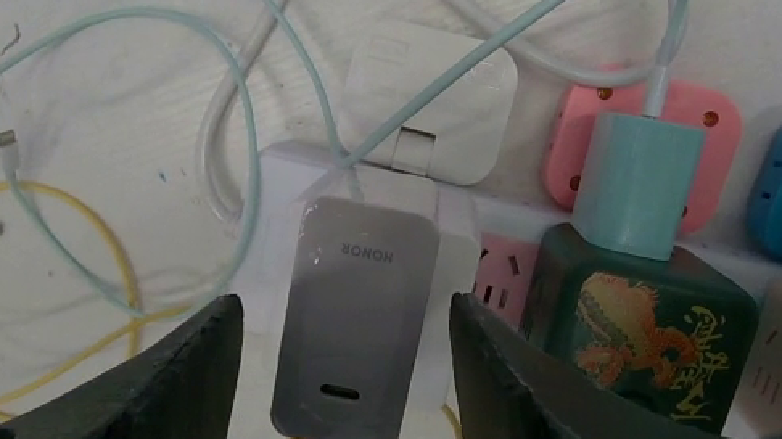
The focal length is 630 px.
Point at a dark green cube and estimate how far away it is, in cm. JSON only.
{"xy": [658, 330], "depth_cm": 18.3}
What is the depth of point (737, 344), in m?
0.181
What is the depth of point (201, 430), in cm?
10.9
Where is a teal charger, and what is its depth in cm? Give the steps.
Position in the image: (641, 160)
Edge pixels: (583, 170), (685, 197)
Size in pixels = sqrt((685 - 583)^2 + (197 - 170)^2) = 106 px
Actual size ≈ 3.3 cm
Distance = focal length * actual size / size in pixels = 630 * 3.3 / 106 = 19.6 cm
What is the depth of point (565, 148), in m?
0.244
